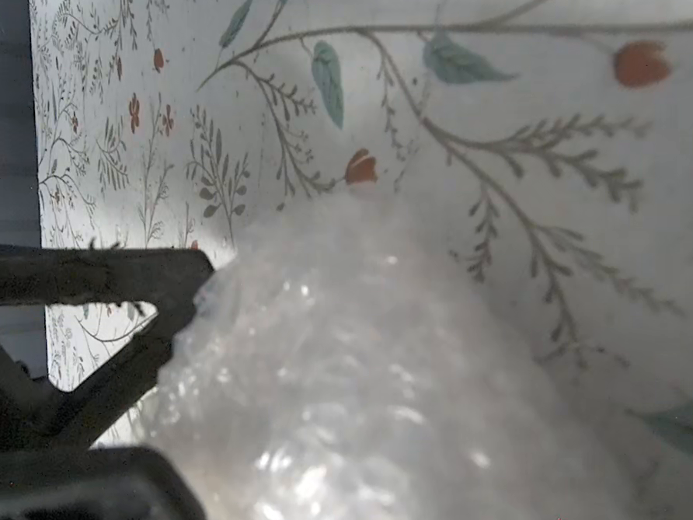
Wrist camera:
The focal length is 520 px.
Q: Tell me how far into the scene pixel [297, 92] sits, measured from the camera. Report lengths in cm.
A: 15 cm
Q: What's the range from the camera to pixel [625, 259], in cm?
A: 9 cm
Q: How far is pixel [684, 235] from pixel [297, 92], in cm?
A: 10 cm
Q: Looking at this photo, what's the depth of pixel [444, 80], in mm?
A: 111 mm
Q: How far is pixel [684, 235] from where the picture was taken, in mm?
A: 80 mm
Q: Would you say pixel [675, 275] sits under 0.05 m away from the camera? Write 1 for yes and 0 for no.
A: 0
